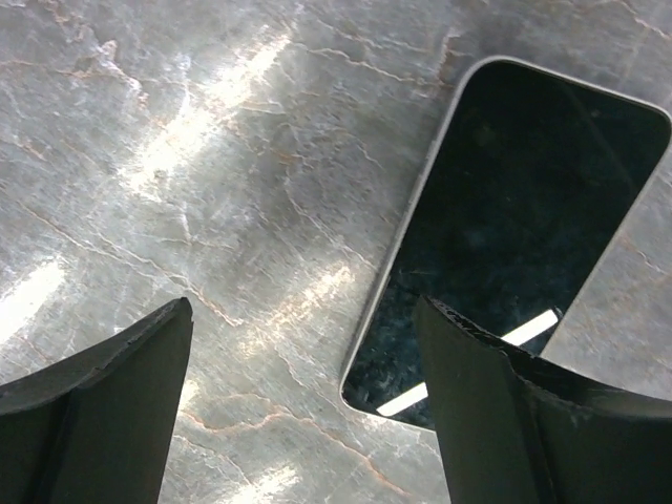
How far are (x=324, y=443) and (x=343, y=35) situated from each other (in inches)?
6.86

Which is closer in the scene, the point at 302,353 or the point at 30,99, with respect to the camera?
the point at 30,99

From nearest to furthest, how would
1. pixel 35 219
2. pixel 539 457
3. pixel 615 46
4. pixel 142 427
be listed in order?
pixel 539 457 < pixel 142 427 < pixel 615 46 < pixel 35 219

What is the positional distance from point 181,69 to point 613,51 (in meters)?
0.14

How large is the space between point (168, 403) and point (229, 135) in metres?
0.09

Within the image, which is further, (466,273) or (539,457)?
(466,273)

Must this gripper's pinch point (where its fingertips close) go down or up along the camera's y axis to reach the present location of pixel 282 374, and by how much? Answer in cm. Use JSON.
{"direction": "down", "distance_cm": 3.5}

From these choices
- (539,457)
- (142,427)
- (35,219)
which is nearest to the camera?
(539,457)

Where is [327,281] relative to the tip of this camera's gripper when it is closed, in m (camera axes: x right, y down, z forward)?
(0.007, -0.007, 0.032)

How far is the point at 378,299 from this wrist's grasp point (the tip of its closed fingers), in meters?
0.04

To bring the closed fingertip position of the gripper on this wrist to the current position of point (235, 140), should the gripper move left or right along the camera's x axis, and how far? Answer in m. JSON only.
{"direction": "left", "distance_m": 0.025}

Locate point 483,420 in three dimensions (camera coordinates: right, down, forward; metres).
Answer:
(0.030, 0.035, 0.095)

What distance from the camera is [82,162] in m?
0.16

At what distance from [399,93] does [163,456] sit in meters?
0.13

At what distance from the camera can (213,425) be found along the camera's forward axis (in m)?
0.21

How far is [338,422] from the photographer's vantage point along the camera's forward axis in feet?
0.68

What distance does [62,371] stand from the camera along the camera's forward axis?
0.08 m

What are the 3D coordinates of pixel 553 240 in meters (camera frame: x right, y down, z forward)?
(0.080, -0.004, 0.171)

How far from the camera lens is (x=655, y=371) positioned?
0.20 m

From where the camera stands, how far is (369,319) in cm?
18.6

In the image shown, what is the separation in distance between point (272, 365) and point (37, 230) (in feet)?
0.36

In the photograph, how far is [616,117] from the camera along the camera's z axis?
6.01 inches

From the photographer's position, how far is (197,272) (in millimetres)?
179

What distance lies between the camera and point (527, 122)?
0.15 m

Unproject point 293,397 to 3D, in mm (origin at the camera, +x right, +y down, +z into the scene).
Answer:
(-19, 65, 203)

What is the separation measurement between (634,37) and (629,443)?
143 mm

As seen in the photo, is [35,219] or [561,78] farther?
[35,219]
